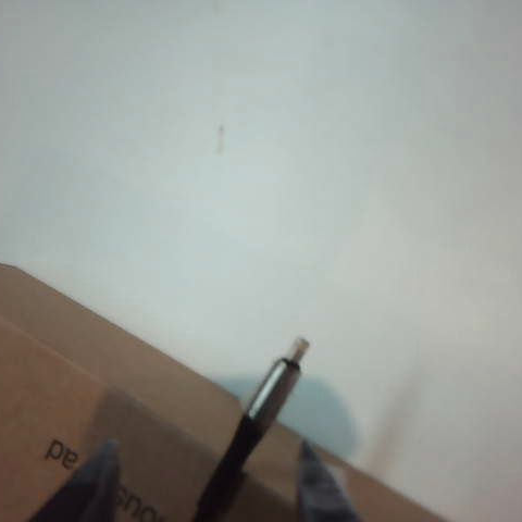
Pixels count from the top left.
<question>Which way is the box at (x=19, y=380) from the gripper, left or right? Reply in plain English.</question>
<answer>To center on the box at (x=19, y=380), the arm must translate left.</answer>
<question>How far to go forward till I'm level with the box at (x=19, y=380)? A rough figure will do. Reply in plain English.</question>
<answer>Only counting the approach direction, the box at (x=19, y=380) is forward of the fingertip plane by 5 centimetres.</answer>
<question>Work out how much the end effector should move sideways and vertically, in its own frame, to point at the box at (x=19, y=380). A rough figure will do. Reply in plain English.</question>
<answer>Aligning the claw with the box at (x=19, y=380) in the gripper's own frame takes 6 centimetres to the left and 3 centimetres down.</answer>
